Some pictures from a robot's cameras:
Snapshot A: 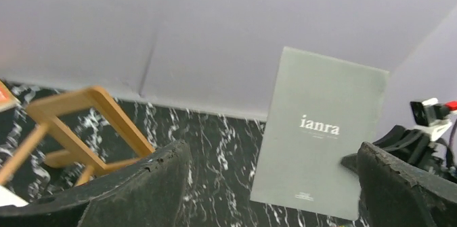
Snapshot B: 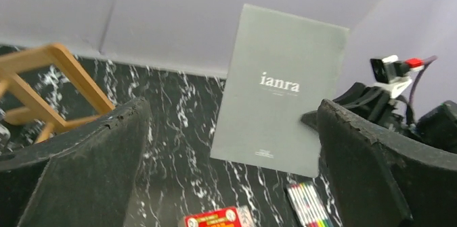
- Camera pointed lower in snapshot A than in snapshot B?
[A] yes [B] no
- B
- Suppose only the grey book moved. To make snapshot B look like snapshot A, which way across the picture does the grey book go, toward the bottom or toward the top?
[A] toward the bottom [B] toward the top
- A
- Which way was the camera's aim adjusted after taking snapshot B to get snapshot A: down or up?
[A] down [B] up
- B
